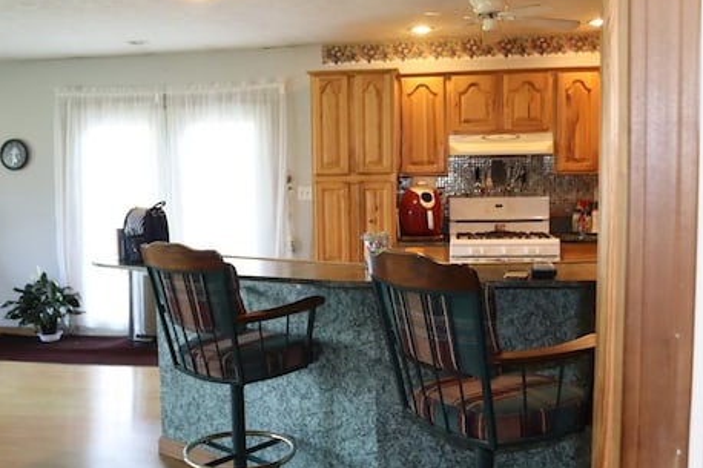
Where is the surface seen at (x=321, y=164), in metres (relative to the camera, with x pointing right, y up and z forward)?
(-0.23, 0.52, 5.83)

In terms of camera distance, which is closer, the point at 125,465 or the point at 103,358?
the point at 125,465

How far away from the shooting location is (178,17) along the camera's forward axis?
4938mm

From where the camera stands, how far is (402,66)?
6081 millimetres

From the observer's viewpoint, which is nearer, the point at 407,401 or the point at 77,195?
the point at 407,401

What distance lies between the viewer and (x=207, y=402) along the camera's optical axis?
3.56 metres

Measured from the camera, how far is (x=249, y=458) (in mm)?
2958

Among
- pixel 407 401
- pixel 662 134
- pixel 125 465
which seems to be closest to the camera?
pixel 662 134

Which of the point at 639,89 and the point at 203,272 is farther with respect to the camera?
the point at 203,272

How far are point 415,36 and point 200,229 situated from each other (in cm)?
232

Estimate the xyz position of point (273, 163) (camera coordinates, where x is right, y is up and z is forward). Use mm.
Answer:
(-625, 567, 6238)

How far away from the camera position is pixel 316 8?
4739 mm

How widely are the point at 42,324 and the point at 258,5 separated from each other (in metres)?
3.42

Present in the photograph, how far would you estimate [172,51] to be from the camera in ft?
20.7

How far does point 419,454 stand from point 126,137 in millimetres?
4489

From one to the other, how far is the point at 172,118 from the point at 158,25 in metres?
1.33

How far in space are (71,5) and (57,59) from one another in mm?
2243

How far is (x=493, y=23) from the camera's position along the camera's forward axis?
4524 mm

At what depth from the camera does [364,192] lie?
5.83 meters

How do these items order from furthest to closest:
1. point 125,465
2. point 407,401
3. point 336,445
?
point 125,465 > point 336,445 > point 407,401

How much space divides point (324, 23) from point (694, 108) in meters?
4.56

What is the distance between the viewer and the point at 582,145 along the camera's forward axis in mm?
5848

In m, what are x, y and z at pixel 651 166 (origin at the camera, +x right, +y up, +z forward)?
(0.35, 0.08, 0.92)
